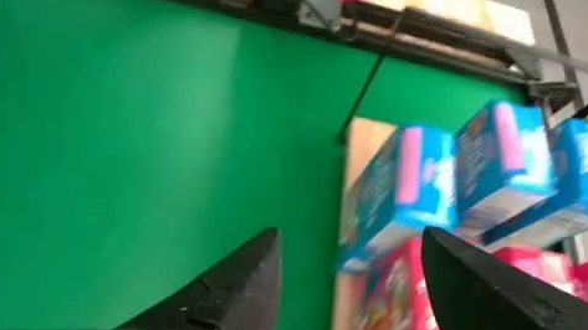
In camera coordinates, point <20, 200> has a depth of 0.36 metres.
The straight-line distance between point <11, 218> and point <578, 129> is 0.46 metres.
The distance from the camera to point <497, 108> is 0.29 metres.
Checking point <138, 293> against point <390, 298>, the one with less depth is point <390, 298>.
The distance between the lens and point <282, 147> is 0.43 metres.
